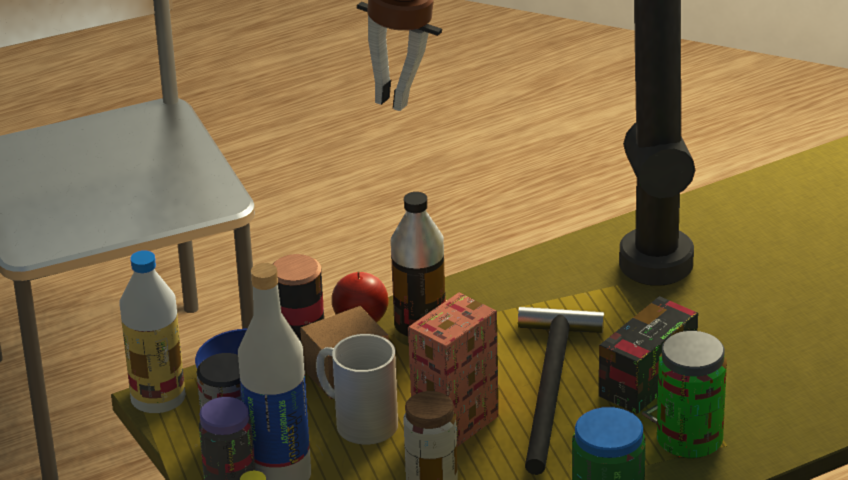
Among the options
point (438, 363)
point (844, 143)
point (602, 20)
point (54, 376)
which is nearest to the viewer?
point (438, 363)

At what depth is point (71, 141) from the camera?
449.9cm

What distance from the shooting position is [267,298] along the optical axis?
2959 mm

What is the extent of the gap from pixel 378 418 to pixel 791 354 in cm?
54.9

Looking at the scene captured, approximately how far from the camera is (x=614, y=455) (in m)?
2.973

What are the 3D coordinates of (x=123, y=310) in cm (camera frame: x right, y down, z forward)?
(-36.8, 8.6, 315.6)

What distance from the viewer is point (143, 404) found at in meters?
3.225

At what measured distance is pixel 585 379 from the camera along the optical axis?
3.260 m

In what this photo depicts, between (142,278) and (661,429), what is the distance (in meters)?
0.656

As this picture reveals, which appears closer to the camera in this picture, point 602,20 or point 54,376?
point 54,376

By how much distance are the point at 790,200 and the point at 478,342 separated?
2.214 feet

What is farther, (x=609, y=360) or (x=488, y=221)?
(x=488, y=221)

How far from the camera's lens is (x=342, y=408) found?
315.0 centimetres

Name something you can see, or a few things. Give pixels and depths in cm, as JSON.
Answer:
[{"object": "hammer", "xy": [552, 371], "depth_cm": 323.4}, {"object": "mug", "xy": [362, 387], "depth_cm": 311.5}]

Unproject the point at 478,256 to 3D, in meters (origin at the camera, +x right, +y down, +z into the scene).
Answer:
(0.105, 0.032, 4.978)

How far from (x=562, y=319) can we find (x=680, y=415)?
29.2 cm

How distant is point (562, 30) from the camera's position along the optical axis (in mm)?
5686

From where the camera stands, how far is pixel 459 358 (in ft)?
10.124
